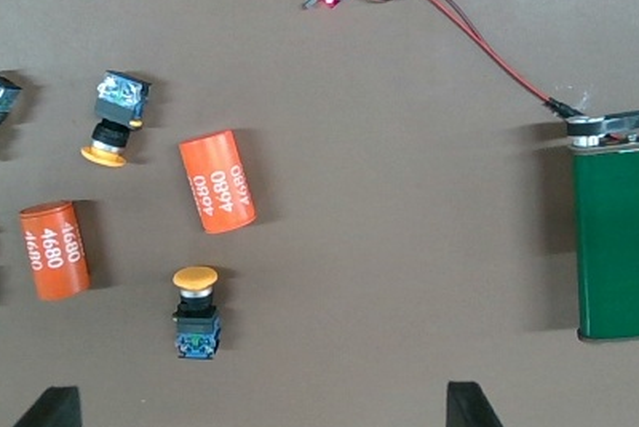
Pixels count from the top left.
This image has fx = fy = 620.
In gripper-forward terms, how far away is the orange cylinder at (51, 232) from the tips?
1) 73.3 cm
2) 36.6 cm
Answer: 2
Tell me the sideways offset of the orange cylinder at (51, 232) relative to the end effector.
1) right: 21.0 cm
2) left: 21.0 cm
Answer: 2
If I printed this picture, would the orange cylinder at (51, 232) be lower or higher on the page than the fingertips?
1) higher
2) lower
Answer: 1
